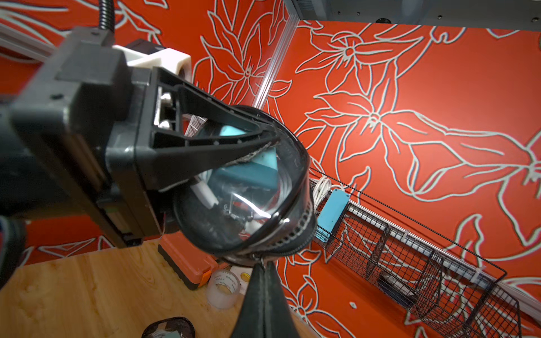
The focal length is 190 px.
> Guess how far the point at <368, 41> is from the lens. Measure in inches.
25.0in
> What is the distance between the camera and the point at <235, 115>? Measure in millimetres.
142mm
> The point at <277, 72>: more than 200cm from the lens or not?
no
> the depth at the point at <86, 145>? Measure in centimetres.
7.5cm
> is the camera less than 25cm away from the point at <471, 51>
no
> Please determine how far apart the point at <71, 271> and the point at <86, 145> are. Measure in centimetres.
58.9cm
